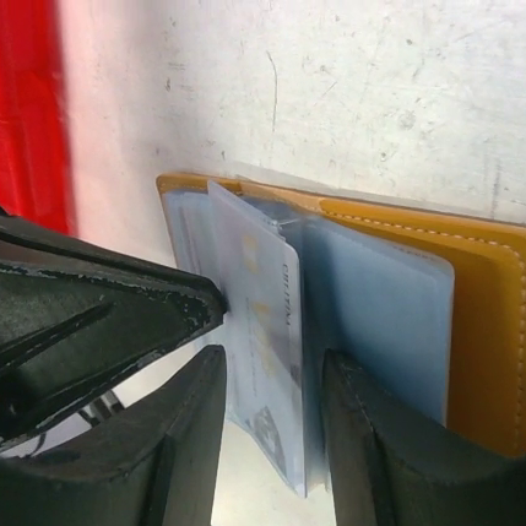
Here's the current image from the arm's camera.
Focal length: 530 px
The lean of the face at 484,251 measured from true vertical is 80°.
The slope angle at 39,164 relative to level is 60°.
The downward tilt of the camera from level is 28°.
